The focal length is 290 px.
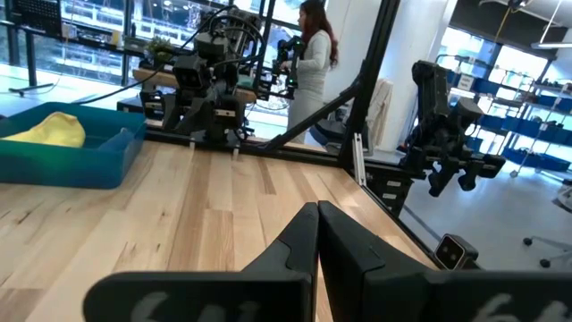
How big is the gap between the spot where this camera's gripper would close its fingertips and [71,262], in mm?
323

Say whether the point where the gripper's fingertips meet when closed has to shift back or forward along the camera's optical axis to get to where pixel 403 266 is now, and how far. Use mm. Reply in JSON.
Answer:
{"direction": "back", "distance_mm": 51}

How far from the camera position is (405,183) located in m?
0.89

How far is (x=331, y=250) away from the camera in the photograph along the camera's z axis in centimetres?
8.2

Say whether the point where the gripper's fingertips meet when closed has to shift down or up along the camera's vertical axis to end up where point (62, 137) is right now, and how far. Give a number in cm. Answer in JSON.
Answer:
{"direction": "up", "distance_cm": 6.5}

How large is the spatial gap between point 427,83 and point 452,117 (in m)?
0.14

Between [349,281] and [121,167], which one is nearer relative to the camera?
[349,281]

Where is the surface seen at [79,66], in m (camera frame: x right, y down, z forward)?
(-2.525, -1.171, 3.446)

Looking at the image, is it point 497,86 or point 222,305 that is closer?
point 222,305

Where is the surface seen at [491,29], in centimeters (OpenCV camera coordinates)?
(302.9, -201.9, 428.5)

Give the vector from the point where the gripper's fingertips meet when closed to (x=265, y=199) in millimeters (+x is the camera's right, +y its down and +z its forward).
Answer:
(-53, 48, 435)

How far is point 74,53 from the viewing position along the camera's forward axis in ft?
11.12

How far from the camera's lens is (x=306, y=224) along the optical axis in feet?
0.28

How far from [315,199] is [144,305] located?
57.2 cm

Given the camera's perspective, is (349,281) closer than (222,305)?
No

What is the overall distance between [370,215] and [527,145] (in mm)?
5290

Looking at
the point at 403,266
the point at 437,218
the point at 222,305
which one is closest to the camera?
the point at 222,305

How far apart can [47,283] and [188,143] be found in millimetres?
475

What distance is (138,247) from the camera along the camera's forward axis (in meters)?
0.35

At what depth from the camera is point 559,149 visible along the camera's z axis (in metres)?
4.29

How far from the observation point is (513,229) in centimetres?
297.4

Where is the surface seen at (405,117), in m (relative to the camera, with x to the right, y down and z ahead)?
(1.652, -0.657, 4.093)

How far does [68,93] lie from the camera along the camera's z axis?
3.33 m

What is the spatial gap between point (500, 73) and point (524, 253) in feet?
10.32

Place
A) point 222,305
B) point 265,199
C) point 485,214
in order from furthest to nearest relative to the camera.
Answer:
point 485,214, point 265,199, point 222,305

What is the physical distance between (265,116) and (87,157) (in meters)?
2.89

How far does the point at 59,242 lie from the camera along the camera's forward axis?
32.7 cm
